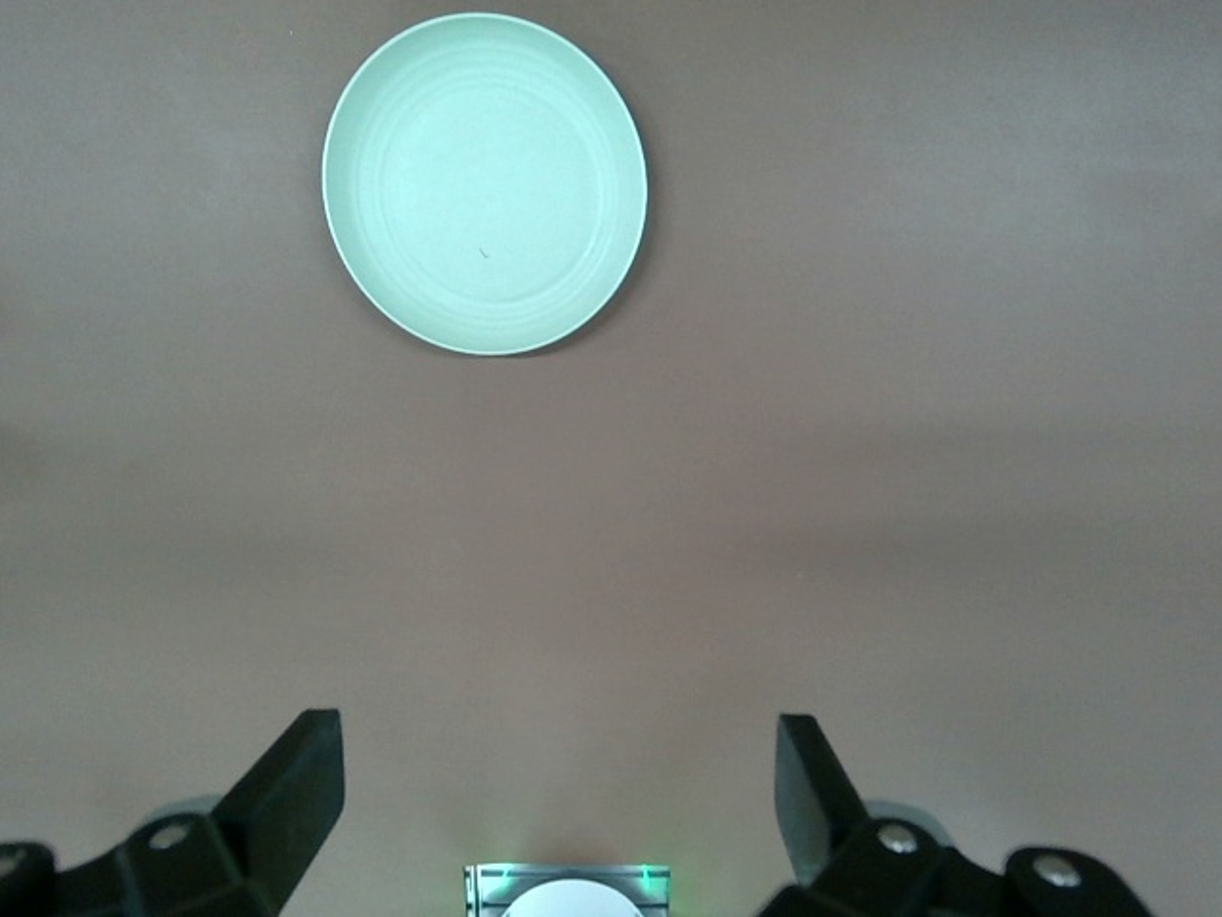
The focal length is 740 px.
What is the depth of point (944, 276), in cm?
55.3
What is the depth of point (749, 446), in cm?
58.8
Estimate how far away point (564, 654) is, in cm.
63.6
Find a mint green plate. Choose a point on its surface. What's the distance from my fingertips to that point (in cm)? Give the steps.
Where the fingertips would meet: pixel (567, 730), depth ≈ 16.4 cm
Mint green plate: pixel (485, 195), depth ≈ 53.6 cm
Ahead = object depth - fingertip depth = 53.6 - 16.4 = 37.2 cm
Right of the fingertips ≈ -8.4 cm
Down from the fingertips ≈ -25.3 cm
Straight-line distance = √(ahead² + right² + down²) = √(37.2² + (-8.4)² + (-25.3)²) = 45.8 cm
